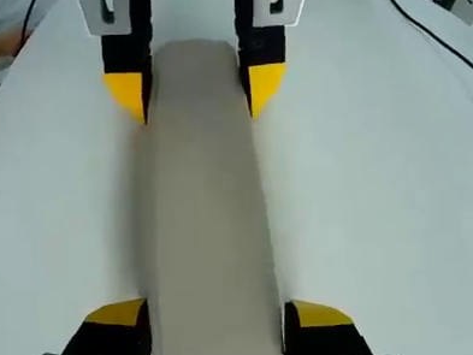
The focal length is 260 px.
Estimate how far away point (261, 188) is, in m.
0.11
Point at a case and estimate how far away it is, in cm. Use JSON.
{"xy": [199, 238], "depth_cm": 10.1}
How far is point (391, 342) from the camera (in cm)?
10.8
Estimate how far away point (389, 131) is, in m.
0.16
